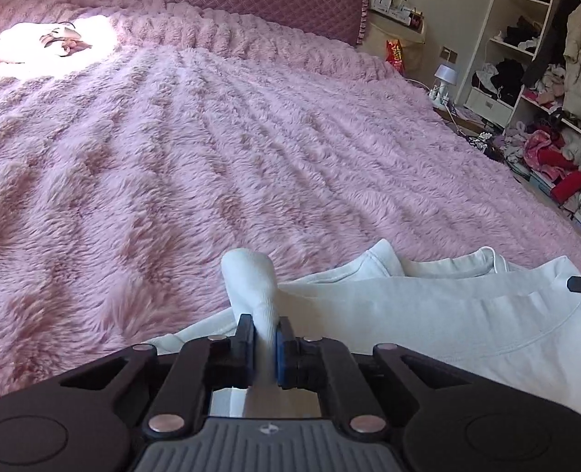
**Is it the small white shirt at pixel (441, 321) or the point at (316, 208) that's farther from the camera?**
The point at (316, 208).

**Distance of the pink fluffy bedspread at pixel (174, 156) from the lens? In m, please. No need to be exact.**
0.34m.

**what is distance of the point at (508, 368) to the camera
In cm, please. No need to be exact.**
21cm.

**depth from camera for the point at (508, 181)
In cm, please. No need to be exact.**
74cm.

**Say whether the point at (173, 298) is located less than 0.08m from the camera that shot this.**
No.

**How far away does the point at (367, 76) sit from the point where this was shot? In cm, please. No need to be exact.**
129cm.

